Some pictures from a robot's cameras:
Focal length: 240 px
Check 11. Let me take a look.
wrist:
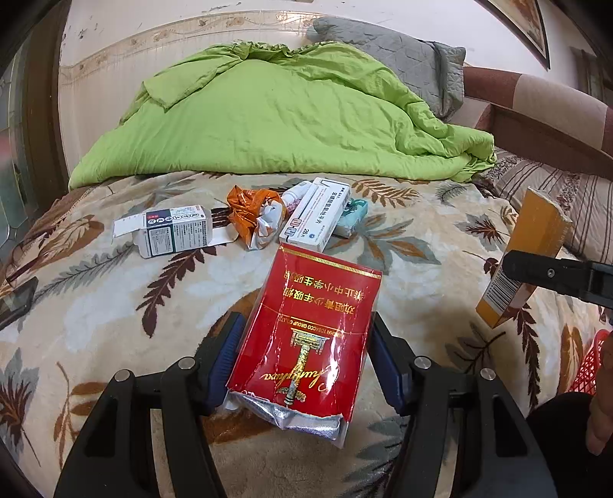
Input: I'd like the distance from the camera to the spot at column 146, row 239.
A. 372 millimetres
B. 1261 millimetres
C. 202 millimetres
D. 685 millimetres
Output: C
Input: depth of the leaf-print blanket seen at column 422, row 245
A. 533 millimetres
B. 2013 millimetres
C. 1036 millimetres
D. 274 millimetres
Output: D
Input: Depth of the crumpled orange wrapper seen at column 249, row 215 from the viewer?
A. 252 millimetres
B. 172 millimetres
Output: A
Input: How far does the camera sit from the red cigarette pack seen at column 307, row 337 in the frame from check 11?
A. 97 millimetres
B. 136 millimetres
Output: A
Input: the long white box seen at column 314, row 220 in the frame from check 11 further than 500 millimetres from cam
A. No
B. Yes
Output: A
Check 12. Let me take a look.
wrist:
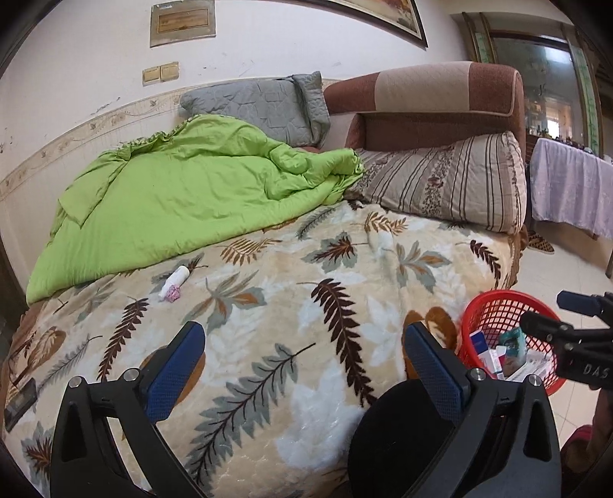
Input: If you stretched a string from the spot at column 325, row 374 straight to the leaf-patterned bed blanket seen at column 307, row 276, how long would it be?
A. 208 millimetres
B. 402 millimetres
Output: A
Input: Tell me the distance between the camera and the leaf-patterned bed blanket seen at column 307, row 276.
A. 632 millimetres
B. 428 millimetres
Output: B
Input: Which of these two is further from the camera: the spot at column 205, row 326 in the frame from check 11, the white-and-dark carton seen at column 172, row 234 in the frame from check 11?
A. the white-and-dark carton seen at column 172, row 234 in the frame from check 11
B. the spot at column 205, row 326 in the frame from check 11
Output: A
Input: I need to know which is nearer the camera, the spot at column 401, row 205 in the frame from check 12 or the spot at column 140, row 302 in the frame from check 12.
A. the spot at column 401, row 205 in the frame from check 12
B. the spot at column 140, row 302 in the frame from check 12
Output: B
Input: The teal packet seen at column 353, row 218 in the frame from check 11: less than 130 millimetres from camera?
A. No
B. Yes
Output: A
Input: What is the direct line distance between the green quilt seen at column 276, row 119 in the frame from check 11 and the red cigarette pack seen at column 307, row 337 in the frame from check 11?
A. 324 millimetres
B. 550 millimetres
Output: B
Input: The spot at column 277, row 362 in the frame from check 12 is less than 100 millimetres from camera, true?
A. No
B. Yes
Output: A
